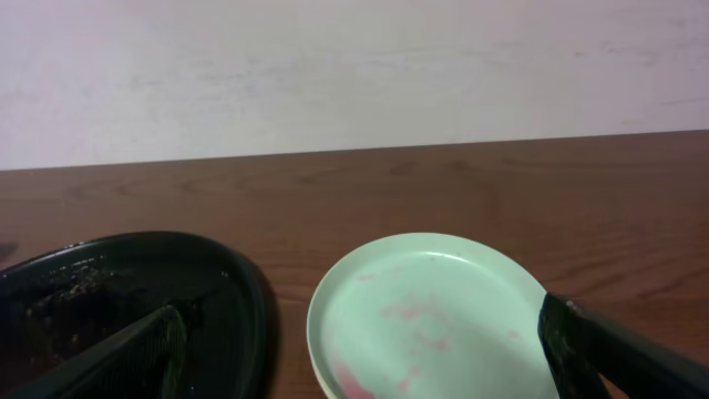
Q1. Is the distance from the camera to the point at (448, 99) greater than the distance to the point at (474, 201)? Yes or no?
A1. Yes.

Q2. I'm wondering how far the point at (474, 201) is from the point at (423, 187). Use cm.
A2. 7.0

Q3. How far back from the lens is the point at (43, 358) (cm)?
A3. 29.4

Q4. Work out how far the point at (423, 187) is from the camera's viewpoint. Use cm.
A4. 48.4

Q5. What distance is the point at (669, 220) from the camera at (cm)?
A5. 38.2

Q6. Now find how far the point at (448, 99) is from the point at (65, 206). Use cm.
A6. 60.1

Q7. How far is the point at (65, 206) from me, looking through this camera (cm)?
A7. 53.2

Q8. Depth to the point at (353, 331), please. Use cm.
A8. 28.3

